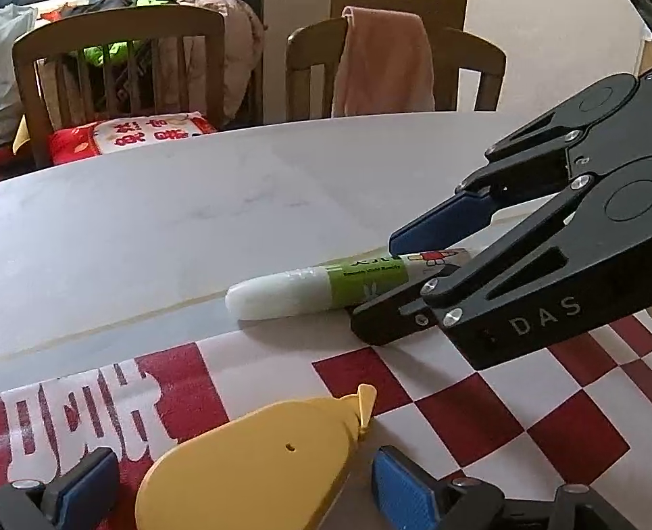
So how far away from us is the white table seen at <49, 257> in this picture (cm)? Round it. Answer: 23
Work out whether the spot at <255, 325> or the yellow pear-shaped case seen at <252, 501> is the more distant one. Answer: spot at <255, 325>
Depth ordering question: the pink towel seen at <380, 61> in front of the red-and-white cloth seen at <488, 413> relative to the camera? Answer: no
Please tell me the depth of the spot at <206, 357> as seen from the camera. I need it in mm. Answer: 188
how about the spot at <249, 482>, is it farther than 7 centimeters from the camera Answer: yes
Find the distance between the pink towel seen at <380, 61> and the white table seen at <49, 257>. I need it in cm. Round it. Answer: 71
